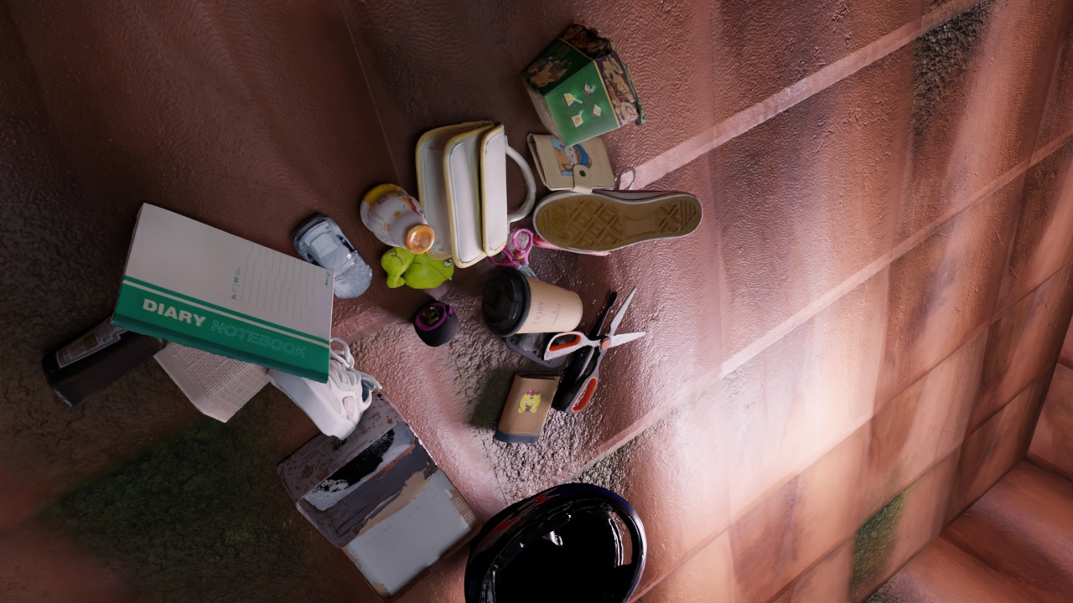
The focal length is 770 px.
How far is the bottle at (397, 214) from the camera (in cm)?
87.8
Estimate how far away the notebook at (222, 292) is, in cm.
77.7
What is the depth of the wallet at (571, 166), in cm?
100.8
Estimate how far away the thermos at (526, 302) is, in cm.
106.7
